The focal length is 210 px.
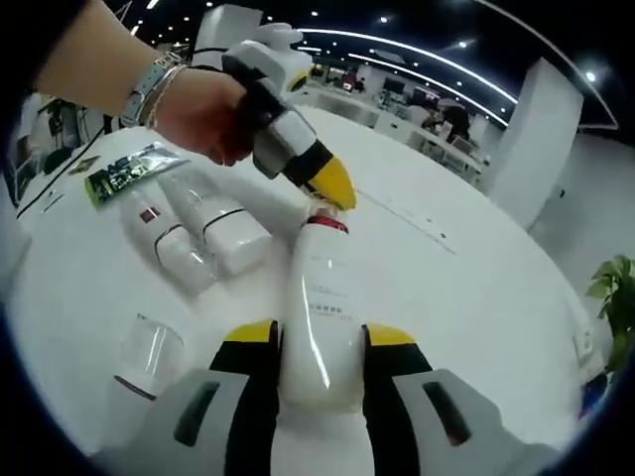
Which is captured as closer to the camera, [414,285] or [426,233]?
[414,285]

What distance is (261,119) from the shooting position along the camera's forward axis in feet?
0.417

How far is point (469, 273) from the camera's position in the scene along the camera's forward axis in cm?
22.5

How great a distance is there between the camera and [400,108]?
2864mm

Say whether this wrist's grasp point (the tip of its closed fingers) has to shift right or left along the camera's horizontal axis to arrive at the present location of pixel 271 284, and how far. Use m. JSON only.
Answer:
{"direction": "left", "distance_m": 0.048}

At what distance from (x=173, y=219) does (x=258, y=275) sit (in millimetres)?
81

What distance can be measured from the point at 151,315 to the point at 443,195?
0.519 meters

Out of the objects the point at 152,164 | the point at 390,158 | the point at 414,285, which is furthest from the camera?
the point at 390,158

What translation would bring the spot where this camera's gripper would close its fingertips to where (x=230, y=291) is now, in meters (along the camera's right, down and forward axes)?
(-0.075, -0.015, 0.007)

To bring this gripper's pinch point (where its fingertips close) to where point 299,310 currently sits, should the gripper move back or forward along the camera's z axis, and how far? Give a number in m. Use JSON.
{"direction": "back", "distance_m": 0.023}

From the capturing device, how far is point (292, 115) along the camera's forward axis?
0.418 feet

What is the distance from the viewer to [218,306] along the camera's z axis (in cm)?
12.3

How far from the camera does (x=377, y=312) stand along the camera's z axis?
153mm

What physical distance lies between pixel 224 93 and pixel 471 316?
0.308 metres

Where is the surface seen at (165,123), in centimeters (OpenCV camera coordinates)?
(-12.4, -8.8, 11.5)

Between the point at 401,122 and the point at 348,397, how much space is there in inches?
90.16

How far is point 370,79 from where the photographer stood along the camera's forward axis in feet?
13.396

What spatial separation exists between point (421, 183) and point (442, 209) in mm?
96

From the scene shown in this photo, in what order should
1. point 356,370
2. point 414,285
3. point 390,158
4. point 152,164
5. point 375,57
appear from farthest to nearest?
point 375,57 → point 390,158 → point 152,164 → point 414,285 → point 356,370

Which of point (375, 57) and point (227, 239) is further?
point (375, 57)

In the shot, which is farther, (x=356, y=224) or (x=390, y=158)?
(x=390, y=158)

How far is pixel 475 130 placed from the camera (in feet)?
10.999

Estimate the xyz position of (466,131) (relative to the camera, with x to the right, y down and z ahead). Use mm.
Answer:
(2258, -1588, 2388)

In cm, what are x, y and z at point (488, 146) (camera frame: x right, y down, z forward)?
(375.6, -196.3, 327.8)

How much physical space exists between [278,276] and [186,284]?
0.232 ft

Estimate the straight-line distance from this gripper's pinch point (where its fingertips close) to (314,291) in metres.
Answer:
0.033

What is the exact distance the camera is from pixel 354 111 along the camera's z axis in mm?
2825
